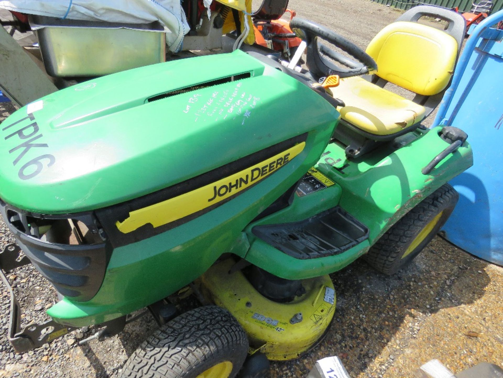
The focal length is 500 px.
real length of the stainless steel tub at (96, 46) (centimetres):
56
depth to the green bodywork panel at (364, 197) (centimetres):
187
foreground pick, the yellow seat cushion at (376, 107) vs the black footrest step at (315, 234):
black footrest step
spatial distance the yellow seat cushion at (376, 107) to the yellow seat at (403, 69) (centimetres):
34
